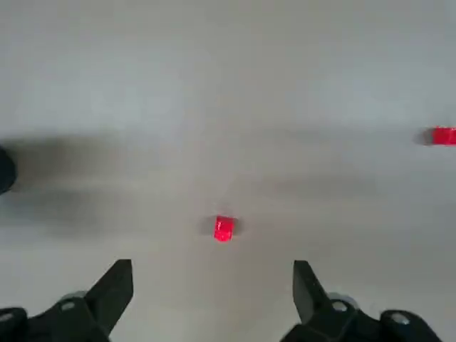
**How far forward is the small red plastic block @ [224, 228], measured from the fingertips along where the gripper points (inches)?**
Something like 13.6 inches.

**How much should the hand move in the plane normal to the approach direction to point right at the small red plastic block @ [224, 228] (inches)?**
Move the gripper 0.3 inches left and 3.6 inches down.

